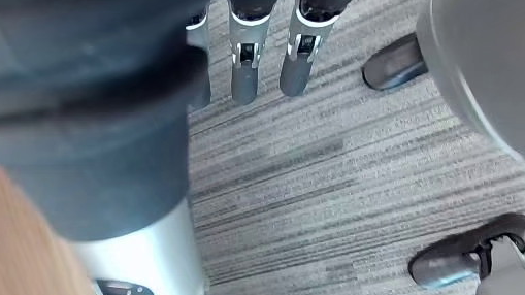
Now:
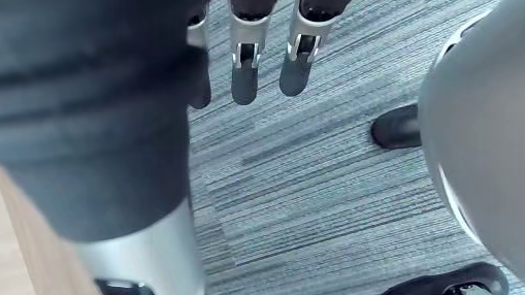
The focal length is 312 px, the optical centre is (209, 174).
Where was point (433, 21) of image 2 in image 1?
[297, 104]
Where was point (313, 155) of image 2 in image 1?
[202, 211]
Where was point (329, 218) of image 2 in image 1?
[215, 267]
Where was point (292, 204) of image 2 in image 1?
hidden
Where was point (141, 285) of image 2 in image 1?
on the gripper
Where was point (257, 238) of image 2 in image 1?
hidden
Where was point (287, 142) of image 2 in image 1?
hidden
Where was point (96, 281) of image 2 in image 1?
on the gripper
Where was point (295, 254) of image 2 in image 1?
out of view
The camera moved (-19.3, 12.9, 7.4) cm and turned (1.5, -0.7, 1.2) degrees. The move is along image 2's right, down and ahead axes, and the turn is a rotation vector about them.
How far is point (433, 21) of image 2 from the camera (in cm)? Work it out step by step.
Match in image 1: (297, 104)
Lens distortion: small
Without the rotation = (297, 104) rotated by (-1.5, 0.7, -1.2) degrees = (299, 110)
Shift in x = 299 − 433 = -134 px
Pixels from centre = 299 − 209 = 90 px
Depth = (focal length × move right − pixels from centre × move ahead) / shift = (312 × (-19.3) − 90 × 7.4) / (-134) = (-6021.6 − 666) / (-134) = -6687.6 / (-134) = 49.9 cm
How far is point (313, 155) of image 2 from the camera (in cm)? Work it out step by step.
Match in image 1: (202, 211)
Lens distortion: small
Without the rotation = (202, 211) rotated by (-1.5, 0.7, -1.2) degrees = (207, 219)
Shift in x = 207 − 313 = -106 px
Pixels from centre = 207 − 209 = -2 px
Depth = (focal length × move right − pixels from centre × move ahead) / shift = (312 × (-19.3) − (-2) × 7.4) / (-106) = (-6021.6 − (-14.8)) / (-106) = -6006.8 / (-106) = 56.7 cm
